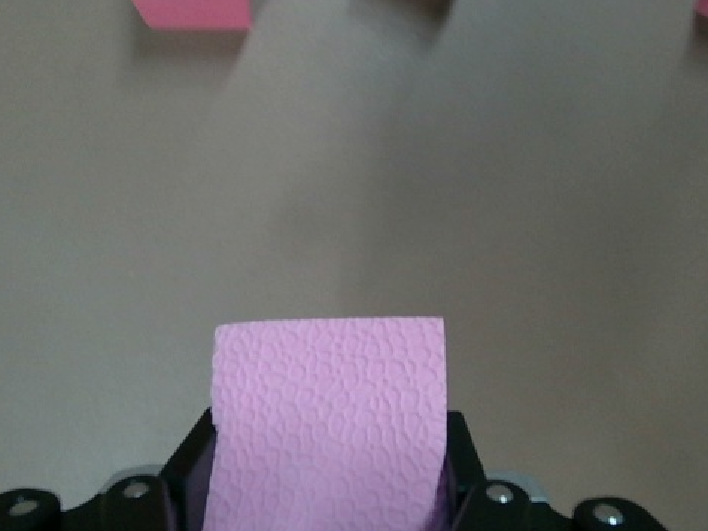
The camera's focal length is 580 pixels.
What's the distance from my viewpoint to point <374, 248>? 35.7 cm
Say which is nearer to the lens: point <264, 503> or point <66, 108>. Point <264, 503>
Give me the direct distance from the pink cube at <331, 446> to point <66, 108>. 29.2 cm
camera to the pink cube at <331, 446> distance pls 13.5 cm
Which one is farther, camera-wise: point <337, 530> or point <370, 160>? Point <370, 160>
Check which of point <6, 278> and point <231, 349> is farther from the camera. Point <6, 278>
